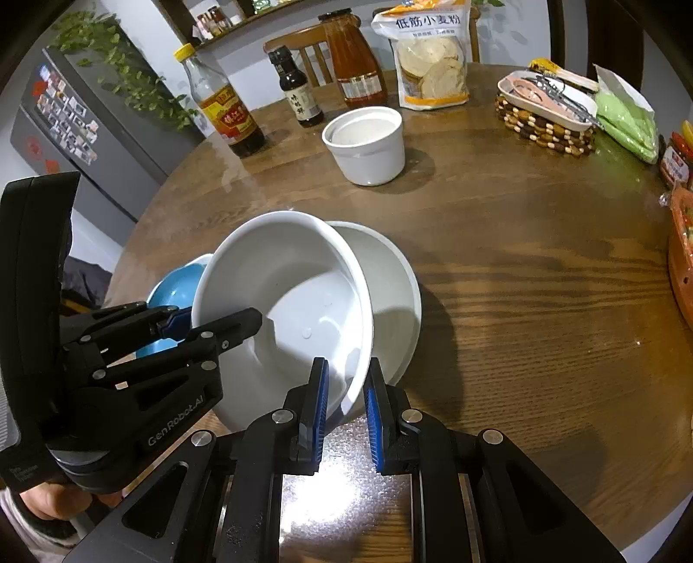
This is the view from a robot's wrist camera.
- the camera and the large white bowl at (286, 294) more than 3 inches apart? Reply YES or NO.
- YES
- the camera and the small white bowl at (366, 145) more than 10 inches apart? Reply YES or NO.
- NO
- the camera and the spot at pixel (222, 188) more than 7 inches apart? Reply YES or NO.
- YES
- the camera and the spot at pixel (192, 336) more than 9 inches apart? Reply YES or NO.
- NO
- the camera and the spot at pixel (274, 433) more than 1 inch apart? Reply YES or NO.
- YES
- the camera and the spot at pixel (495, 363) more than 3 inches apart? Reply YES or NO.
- YES
